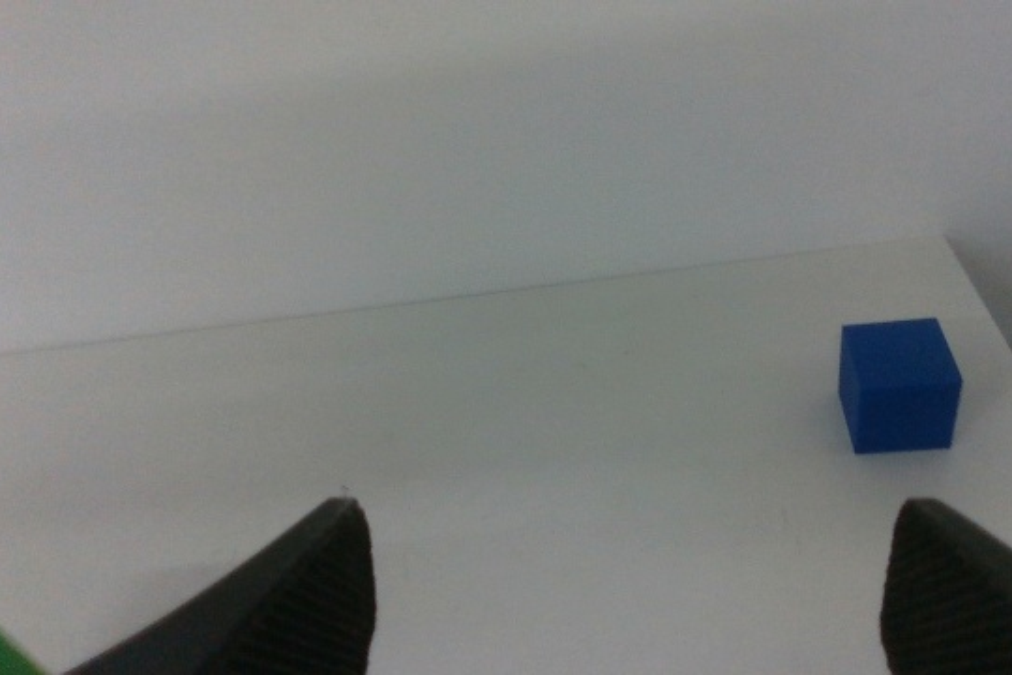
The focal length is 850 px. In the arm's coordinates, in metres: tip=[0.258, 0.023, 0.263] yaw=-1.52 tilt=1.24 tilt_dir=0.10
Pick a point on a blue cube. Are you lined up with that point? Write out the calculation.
Blue cube: pixel (900, 383)
Going straight down, the gripper lands: below the picture
Offset right in the picture ≈ 0.128 m
Offset up in the picture ≈ 0.253 m
Picture right, in the arm's axes = (cos(yaw), sin(yaw)) = (cos(-1.52), sin(-1.52)) = (0.051, -0.999)
Picture up, in the arm's axes = (-sin(yaw), cos(yaw)) = (0.999, 0.051)
Move = offset right × picture right + offset up × picture up = 0.128 × (0.051, -0.999) + 0.253 × (0.999, 0.051) = (0.259, -0.115) m
New position = tip + move = (0.258, 0.023) + (0.259, -0.115) = (0.517, -0.092) m
Length of the move = √(0.259² + (-0.115)²) = 0.283 m
Lined up (within 0.02 m)? 0.283 ≥ 0.02, so no
